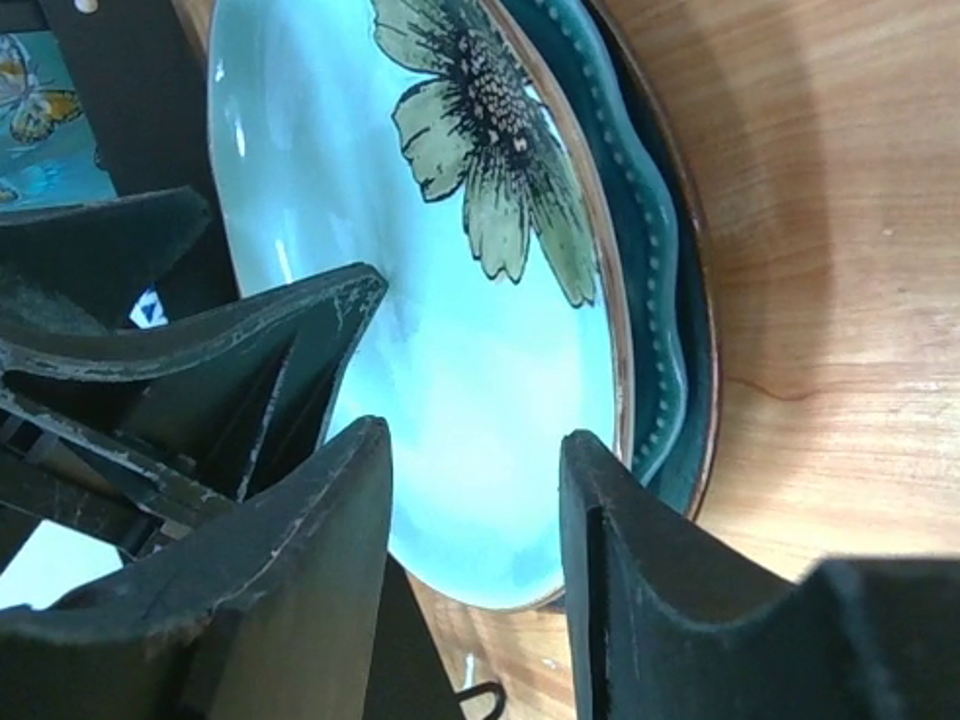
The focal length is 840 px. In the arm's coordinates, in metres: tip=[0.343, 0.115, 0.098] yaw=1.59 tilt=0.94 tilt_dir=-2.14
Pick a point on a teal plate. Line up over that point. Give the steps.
Teal plate: at (657, 263)
Spot straight below the gripper: (620, 372)
Error right in the picture: about 0.001 m
Error up in the picture: about 0.022 m
Picture right, in the arm's axes = (cos(yaw), sin(yaw)) = (cos(1.59), sin(1.59)) = (-0.019, 1.000)
Picture up, in the arm's axes = (-sin(yaw), cos(yaw)) = (-1.000, -0.019)
Move = error right * picture right + error up * picture up = 0.001 * (-0.019, 1.000) + 0.022 * (-1.000, -0.019) = (-0.022, 0.001) m
New position = tip + move = (0.343, 0.115) + (-0.022, 0.001) = (0.321, 0.116) m
Length of the move = sqrt((-0.022)^2 + 0.001^2) = 0.022 m
Lined up before moving (within 0.02 m)? 0.022 >= 0.02, so no
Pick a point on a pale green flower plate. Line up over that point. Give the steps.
Pale green flower plate: at (331, 165)
Spot straight below the gripper: (620, 372)
Error right in the picture: about -0.127 m
Error up in the picture: about 0.022 m
Picture right, in the arm's axes = (cos(yaw), sin(yaw)) = (cos(1.59), sin(1.59)) = (-0.019, 1.000)
Picture up, in the arm's axes = (-sin(yaw), cos(yaw)) = (-1.000, -0.019)
Move = error right * picture right + error up * picture up = -0.127 * (-0.019, 1.000) + 0.022 * (-1.000, -0.019) = (-0.020, -0.127) m
New position = tip + move = (0.343, 0.115) + (-0.020, -0.127) = (0.323, -0.012) m
Length of the move = sqrt((-0.020)^2 + (-0.127)^2) = 0.129 m
Lined up before moving (within 0.02 m)? 0.129 >= 0.02, so no
